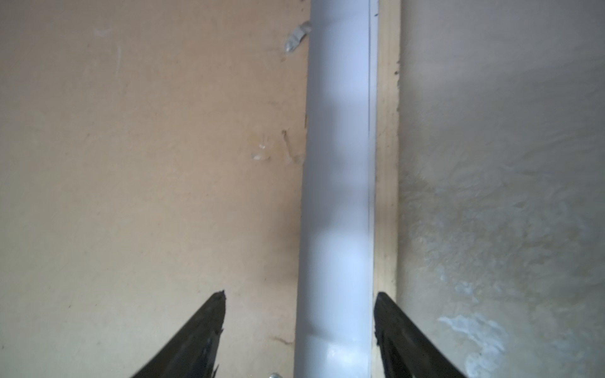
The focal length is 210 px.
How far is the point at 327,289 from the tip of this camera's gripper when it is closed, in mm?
86

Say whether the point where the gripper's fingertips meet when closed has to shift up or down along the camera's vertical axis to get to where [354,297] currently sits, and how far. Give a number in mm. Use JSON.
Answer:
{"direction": "down", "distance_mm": 29}

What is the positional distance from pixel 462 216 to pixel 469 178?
23 millimetres

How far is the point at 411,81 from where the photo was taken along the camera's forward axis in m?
0.158

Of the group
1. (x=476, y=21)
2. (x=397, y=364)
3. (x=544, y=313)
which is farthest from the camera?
(x=476, y=21)

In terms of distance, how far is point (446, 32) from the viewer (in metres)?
0.151

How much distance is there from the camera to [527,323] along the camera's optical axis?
0.396 feet

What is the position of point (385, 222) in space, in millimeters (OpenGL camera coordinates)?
(64, -25, -158)

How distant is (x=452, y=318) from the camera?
13.6 centimetres

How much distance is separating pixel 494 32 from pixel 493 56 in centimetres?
1.5

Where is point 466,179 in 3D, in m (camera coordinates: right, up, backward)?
(0.109, 0.005, -0.139)

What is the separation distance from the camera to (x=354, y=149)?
17.2 centimetres

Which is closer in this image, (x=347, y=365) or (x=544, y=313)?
(x=544, y=313)

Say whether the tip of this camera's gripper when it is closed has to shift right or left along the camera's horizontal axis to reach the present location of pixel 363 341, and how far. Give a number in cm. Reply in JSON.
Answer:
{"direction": "right", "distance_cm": 4.9}

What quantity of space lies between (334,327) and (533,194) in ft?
0.506

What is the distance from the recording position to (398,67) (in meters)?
0.162

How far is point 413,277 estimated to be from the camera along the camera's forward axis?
0.147 meters

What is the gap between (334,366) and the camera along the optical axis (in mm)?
164

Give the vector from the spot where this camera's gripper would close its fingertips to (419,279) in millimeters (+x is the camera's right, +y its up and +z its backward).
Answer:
(83, -9, -51)

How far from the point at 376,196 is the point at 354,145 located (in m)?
0.042

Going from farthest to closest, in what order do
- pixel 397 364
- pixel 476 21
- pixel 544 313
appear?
pixel 476 21 > pixel 544 313 > pixel 397 364

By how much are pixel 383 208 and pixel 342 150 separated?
54 millimetres

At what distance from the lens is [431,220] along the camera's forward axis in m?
0.145

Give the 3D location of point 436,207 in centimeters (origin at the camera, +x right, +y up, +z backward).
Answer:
(9.4, -1.3, -14.4)

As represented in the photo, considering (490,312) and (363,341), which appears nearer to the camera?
(490,312)

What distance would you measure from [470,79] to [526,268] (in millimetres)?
114
